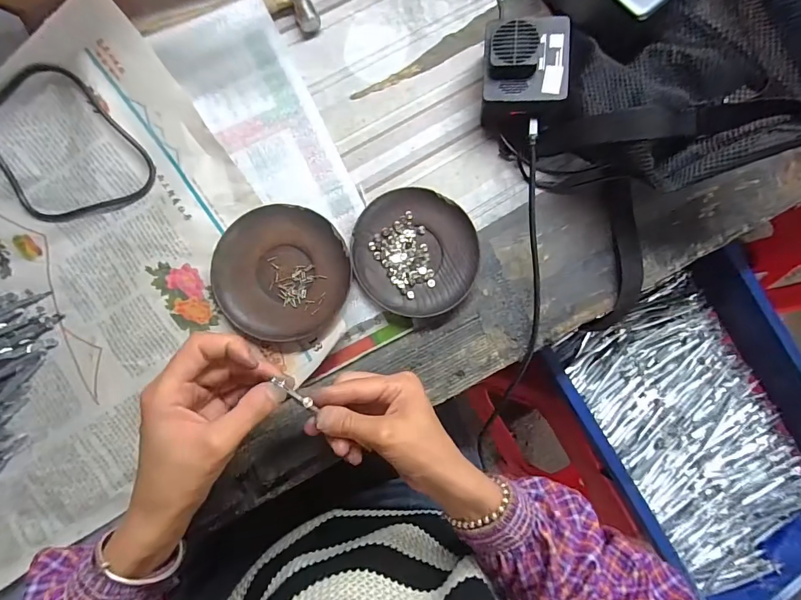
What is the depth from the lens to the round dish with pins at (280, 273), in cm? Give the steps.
Opposite edges: (210, 273), (351, 273)
Real size across the line of sight ≈ 12.5 cm
Size in the image = 351 − 210 = 141 px
Focal length ≈ 420 px
Distance from the camera = focal length × real size ÷ size in the image = 420 × 12.5 ÷ 141 = 37.2 cm
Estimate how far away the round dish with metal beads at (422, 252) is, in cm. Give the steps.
Opposite edges: (415, 186), (415, 319)
Real size across the line of sight ≈ 12.3 cm
Size in the image = 319 − 186 = 133 px
Distance from the camera = focal length × real size ÷ size in the image = 420 × 12.3 ÷ 133 = 38.8 cm
